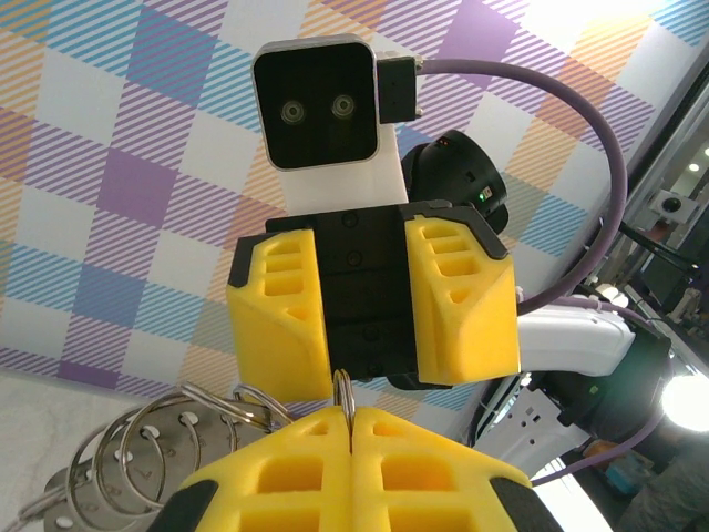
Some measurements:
estimated depth of the spot at (617, 413) (inches): 15.2
the spot at (485, 400) compared to the spot at (659, 372), nearer: spot at (659, 372)
distance the spot at (57, 273) to the spot at (659, 372) (inches): 28.9
the spot at (203, 161) range from camera (inches): 23.1
depth of the spot at (412, 472) (inches): 2.8
the spot at (347, 238) depth from viewpoint (inches): 6.6
the spot at (57, 273) camera depth (inches): 24.3
